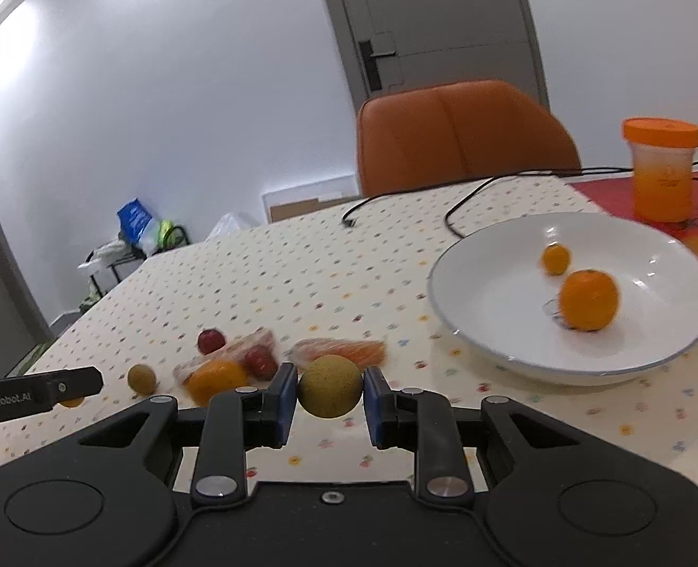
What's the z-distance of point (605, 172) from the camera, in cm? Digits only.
49.8
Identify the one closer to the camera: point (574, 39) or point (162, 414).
point (162, 414)
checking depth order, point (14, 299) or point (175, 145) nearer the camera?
point (175, 145)
